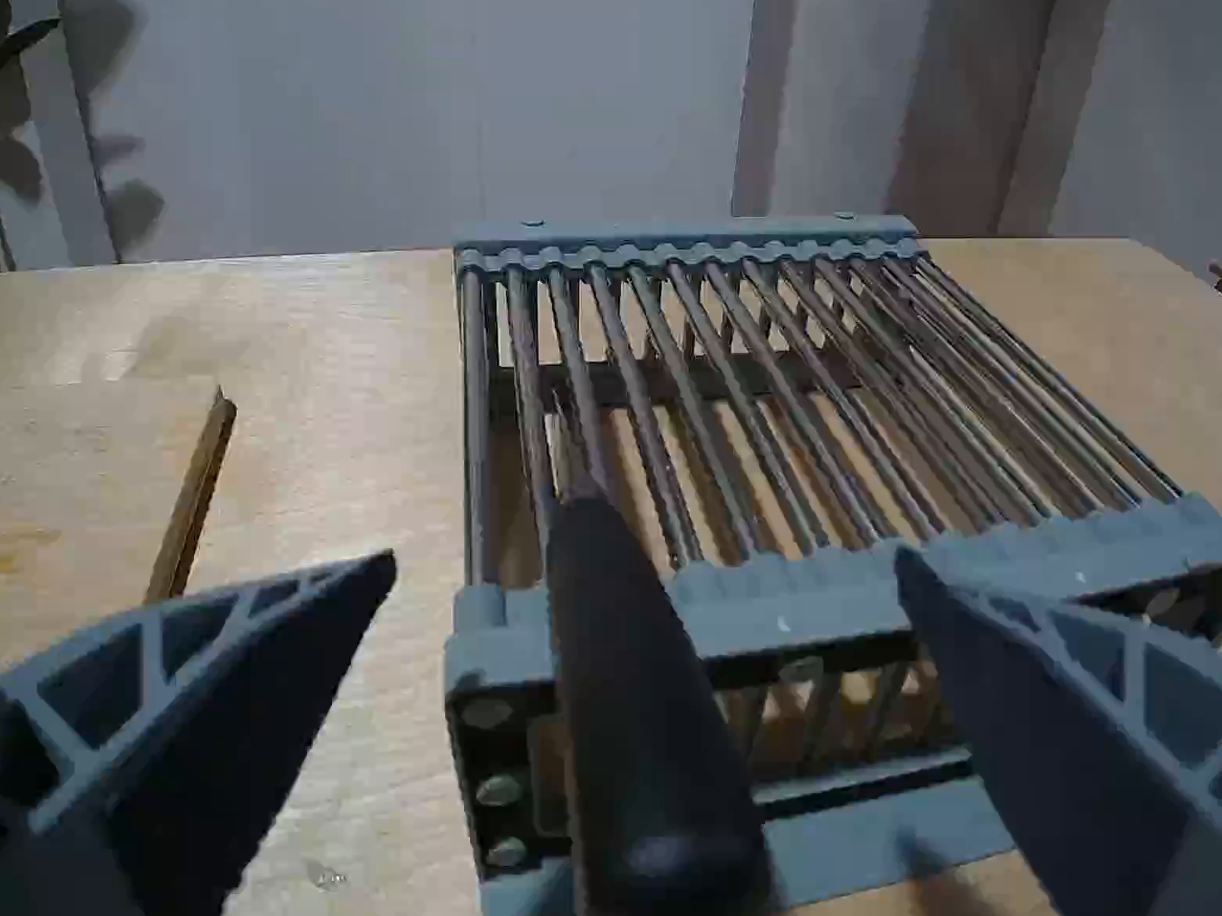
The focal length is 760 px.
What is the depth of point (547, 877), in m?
0.19
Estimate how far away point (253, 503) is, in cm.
30.3
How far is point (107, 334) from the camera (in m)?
0.40
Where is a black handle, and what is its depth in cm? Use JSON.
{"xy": [662, 816], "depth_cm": 7.6}
